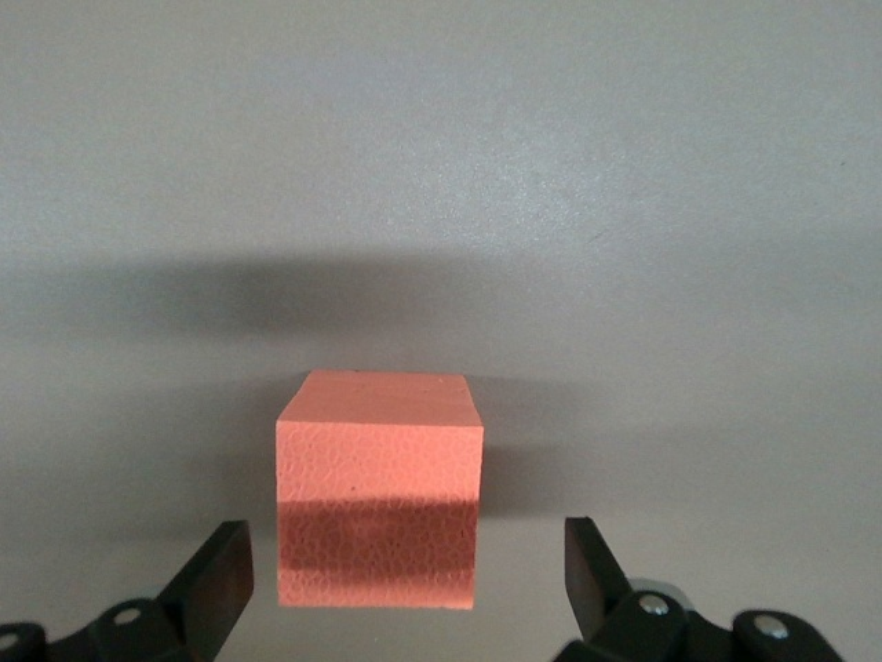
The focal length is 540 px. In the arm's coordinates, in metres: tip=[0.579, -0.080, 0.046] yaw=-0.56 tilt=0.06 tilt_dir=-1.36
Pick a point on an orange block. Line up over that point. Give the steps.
Orange block: at (378, 448)
Going straight down, the gripper lands at: (409, 527)
Gap right in the image ~ -0.008 m
Gap up in the image ~ 0.027 m
Image right, in the arm's axes = (cos(yaw), sin(yaw)) = (cos(-0.56), sin(-0.56)) = (0.847, -0.531)
Image up, in the arm's axes = (-sin(yaw), cos(yaw)) = (0.531, 0.847)
Move = gap right * image right + gap up * image up = -0.008 * (0.847, -0.531) + 0.027 * (0.531, 0.847) = (0.008, 0.027) m
Goal = tip + move = (0.579, -0.080) + (0.008, 0.027) = (0.587, -0.053) m
Length of the move = sqrt(0.008**2 + 0.027**2) = 0.028 m
Lined up before moving (within 0.02 m)? 0.028 >= 0.02, so no
